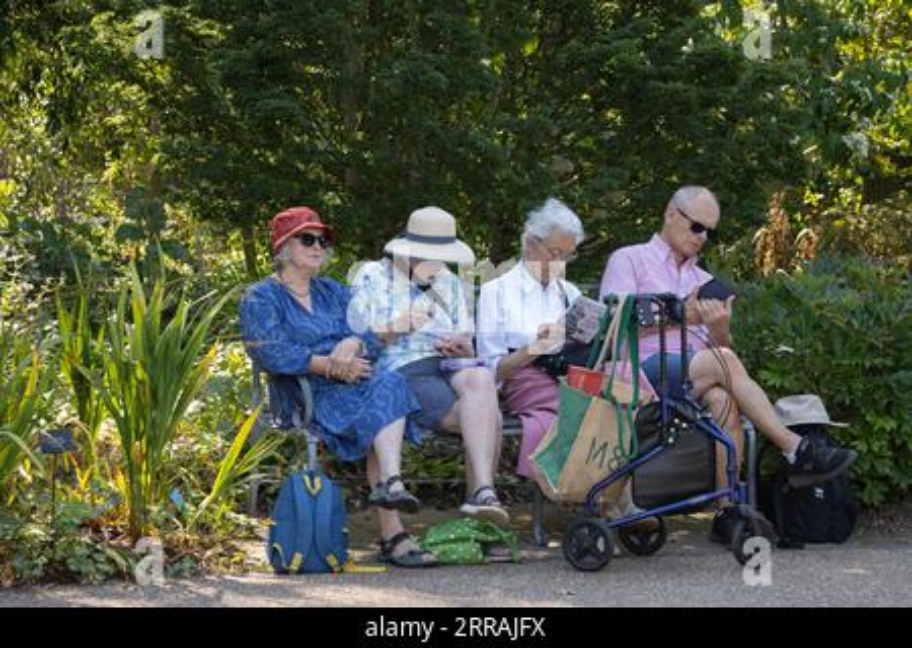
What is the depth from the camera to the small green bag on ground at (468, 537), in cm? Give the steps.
Edge pixels: (419, 540), (516, 540)
Physical size across the view ≈ 35.4 cm
Size in pixels = 516 − 419 = 97 px
Focal length ≈ 3300 px
Depth = focal length × physical size ÷ size in pixels = 3300 × 35.4 ÷ 97 = 1204.3 cm
